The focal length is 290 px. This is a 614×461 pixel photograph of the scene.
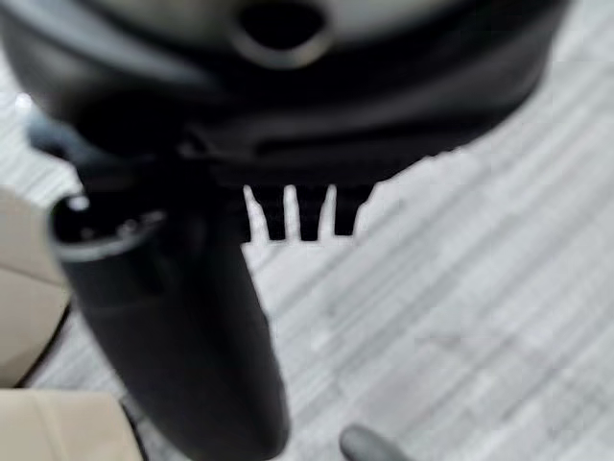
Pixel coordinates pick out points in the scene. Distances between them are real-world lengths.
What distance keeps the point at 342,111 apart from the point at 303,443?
0.718 m

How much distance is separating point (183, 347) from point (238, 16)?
62 mm

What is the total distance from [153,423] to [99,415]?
0.656 meters

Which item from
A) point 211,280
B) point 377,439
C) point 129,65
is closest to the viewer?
point 129,65

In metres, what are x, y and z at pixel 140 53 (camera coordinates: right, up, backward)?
(-0.024, 0.027, -0.041)

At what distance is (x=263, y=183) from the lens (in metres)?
0.072

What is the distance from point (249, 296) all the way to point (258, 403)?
0.031 m

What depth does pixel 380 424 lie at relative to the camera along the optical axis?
0.582 meters

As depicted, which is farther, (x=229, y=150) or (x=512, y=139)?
(x=512, y=139)

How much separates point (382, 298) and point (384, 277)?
0.051 m

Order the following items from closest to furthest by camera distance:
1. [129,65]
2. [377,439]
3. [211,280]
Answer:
1. [129,65]
2. [211,280]
3. [377,439]

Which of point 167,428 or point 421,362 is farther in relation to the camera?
point 421,362

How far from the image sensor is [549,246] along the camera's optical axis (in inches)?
24.50

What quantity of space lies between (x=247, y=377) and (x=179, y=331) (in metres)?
0.024

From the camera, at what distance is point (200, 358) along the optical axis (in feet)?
0.221

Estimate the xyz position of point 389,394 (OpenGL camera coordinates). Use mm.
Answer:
(172, -316, -596)

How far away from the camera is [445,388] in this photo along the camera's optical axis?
57.5 centimetres

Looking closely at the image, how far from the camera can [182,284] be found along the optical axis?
0.060 m

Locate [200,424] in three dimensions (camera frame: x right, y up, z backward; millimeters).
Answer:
(-28, -48, -76)

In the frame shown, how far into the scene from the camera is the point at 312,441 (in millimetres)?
607

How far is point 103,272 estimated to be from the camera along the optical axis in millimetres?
53

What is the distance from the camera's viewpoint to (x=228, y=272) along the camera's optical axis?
6.9cm

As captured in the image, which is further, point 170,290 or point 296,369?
point 296,369
